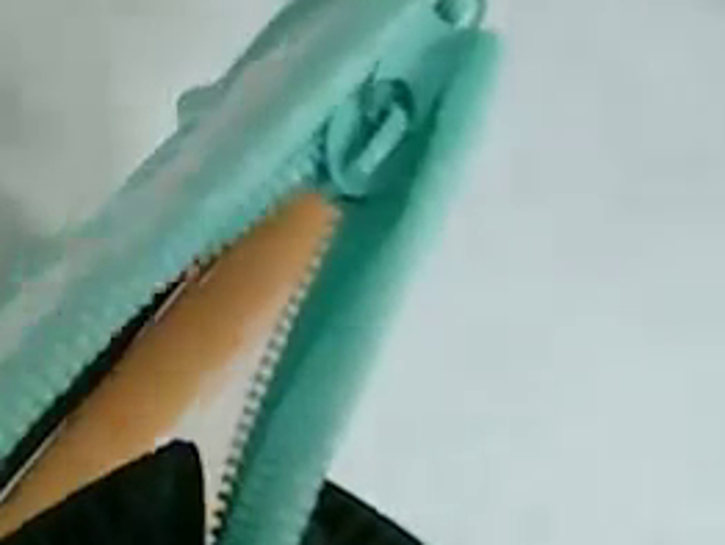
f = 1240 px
sensor-to-surface at (433, 499) distance: 33.3 cm
sensor-to-surface at (9, 214) distance: 29.6 cm
sensor-to-surface at (139, 120) distance: 31.1 cm
sensor-to-surface at (192, 59) distance: 31.8 cm
